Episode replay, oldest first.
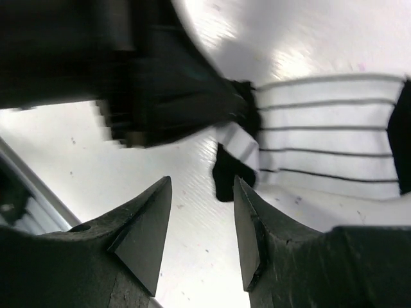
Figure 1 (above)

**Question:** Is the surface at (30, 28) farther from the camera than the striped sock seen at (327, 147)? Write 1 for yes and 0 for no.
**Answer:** 0

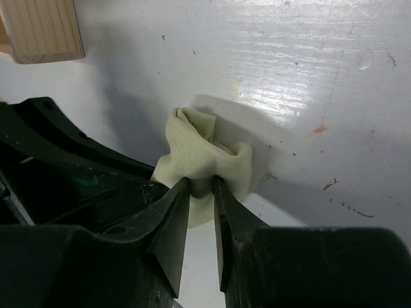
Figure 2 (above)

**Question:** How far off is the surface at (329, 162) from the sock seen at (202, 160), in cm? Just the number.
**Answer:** 6.1

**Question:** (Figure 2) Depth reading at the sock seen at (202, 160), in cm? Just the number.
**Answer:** 13.4

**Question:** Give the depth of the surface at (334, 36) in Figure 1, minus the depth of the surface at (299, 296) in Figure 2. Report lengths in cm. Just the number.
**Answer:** 14.9

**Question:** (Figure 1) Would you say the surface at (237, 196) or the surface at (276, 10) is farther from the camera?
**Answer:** surface at (276, 10)

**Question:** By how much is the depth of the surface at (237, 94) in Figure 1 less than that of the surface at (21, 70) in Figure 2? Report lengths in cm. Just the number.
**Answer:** 16.2

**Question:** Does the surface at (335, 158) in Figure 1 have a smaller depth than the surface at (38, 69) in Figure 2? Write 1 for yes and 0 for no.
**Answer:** 1

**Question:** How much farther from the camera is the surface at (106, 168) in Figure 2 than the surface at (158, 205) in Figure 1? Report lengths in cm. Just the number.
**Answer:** 4.2

